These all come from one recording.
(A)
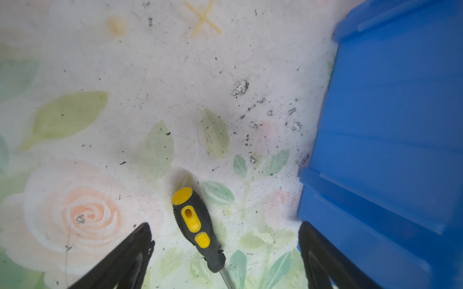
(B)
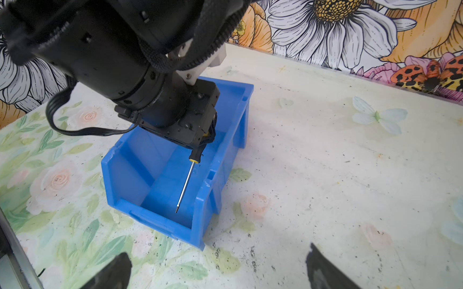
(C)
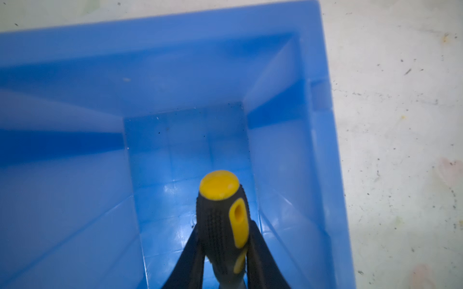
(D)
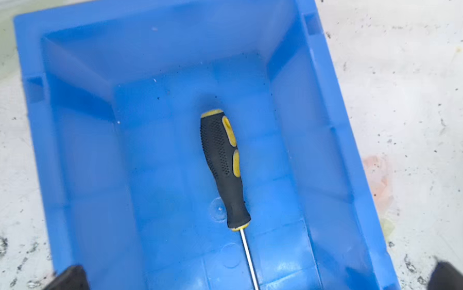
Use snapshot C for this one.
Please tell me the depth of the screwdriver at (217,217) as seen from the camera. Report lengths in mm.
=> Approx. 65 millimeters
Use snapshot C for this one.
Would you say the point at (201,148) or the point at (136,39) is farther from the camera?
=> The point at (201,148)
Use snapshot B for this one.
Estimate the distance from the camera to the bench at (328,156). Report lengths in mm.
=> Approx. 352 millimeters
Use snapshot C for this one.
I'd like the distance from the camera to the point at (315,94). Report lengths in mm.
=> Approx. 67 millimeters
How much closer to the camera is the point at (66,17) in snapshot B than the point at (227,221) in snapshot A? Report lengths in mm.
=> 71 millimeters
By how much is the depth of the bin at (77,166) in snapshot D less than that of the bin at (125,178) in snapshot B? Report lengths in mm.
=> 60 millimeters
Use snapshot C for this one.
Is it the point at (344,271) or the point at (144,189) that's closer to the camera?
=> The point at (344,271)
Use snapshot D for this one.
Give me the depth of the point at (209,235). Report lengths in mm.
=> Approx. 282 millimeters
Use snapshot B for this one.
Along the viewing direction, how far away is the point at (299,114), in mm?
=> Approx. 421 millimeters
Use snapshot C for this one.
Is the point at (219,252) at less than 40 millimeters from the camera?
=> No
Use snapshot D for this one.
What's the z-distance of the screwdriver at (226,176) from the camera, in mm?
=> Approx. 263 millimeters
